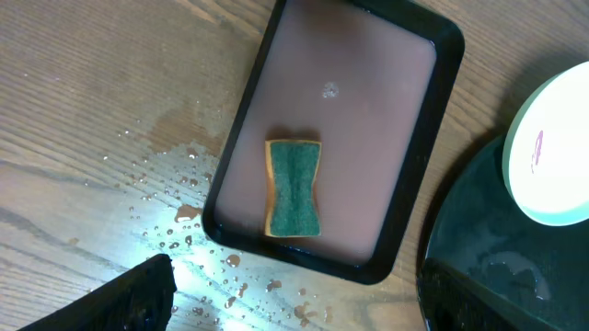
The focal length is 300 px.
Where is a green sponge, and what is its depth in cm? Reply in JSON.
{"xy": [293, 155], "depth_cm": 27.9}
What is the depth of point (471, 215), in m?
0.344
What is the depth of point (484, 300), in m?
0.065
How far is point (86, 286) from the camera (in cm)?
27.6
